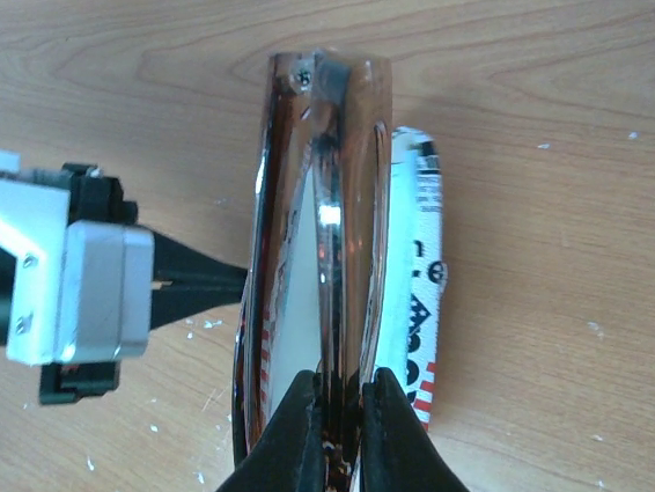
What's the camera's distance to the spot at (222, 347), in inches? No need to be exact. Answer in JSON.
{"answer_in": 11}

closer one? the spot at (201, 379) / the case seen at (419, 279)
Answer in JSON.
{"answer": "case seen at (419, 279)"}

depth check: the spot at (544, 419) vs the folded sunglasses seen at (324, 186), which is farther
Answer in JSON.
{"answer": "spot at (544, 419)"}

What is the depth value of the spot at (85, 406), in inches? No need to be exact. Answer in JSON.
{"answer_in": 14}

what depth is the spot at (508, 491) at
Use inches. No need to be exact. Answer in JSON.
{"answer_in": 8}

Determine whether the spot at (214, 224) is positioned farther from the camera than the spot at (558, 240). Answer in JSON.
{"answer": true}

